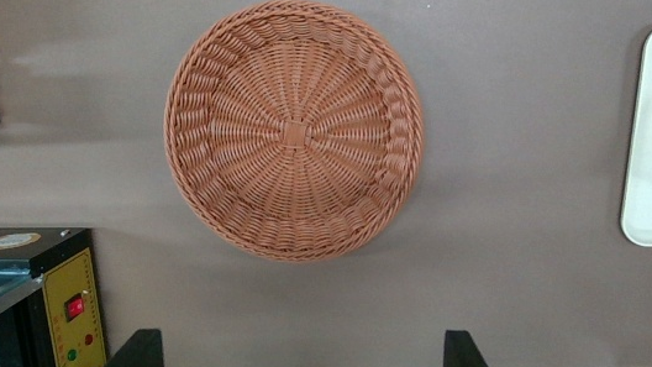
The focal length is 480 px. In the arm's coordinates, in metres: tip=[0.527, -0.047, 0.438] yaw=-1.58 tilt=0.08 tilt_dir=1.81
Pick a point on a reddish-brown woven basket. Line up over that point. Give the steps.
Reddish-brown woven basket: pixel (294, 119)
Where the gripper would land: (357, 162)
Gap right in the picture ≈ -0.074 m
Gap up in the picture ≈ 0.053 m
Picture right, in the arm's axes = (cos(yaw), sin(yaw)) = (cos(-1.58), sin(-1.58)) = (-0.009, -1.000)
Picture up, in the arm's axes = (-sin(yaw), cos(yaw)) = (1.000, -0.009)
Move = gap right × picture right + gap up × picture up = -0.074 × (-0.009, -1.000) + 0.053 × (1.000, -0.009) = (0.054, 0.074) m
Goal = tip + move = (0.527, -0.047) + (0.054, 0.074) = (0.581, 0.027) m
Length of the move = √(0.054² + 0.074²) = 0.092 m
Lined up before moving (within 0.02 m)? 0.092 ≥ 0.02, so no
